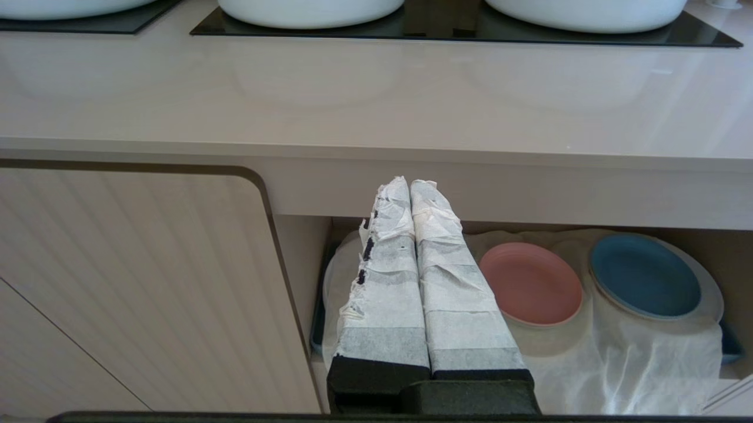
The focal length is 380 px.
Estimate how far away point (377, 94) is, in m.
0.432
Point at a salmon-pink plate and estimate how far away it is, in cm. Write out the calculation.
Location: (531, 284)
Opposite edges: (514, 242), (554, 324)
Size in the image = sqrt((554 - 514)^2 + (324 - 242)^2) = 91 px
Real size: about 17.9 cm
Depth = focal length * real size / size in the image = 380 * 17.9 / 91 = 74.7 cm
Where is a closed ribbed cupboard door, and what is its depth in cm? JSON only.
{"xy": [136, 282], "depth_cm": 52.2}
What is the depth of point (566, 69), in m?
0.482
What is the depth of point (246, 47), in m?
0.524
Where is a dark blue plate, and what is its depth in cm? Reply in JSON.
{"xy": [644, 276], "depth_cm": 74.5}
